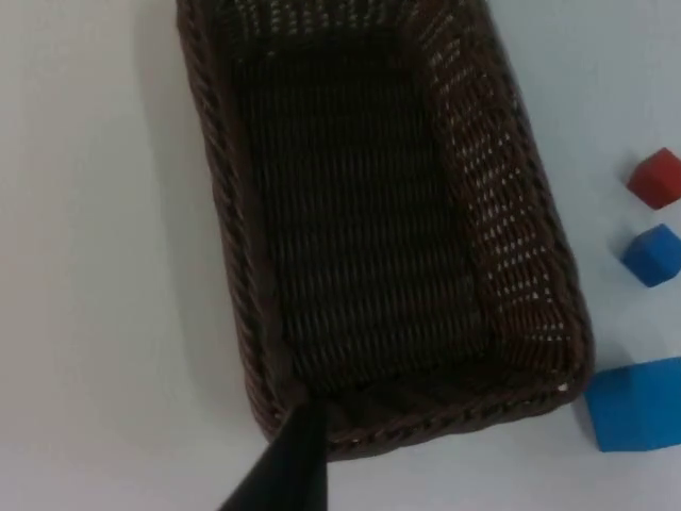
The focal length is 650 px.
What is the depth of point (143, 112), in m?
0.412
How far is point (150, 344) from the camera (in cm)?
36.8
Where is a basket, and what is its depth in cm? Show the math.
Location: (532, 203)
Opposite edges: (222, 238), (544, 176)
Span in pixels = √((544 − 222)² + (238 − 176)²) = 328 px
Actual span ≈ 18.9 cm
Depth = focal length × actual span / span in pixels = 650 × 18.9 / 328 = 37.5 cm
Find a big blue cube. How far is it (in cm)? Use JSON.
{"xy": [637, 405], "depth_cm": 40.0}
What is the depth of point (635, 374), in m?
0.410
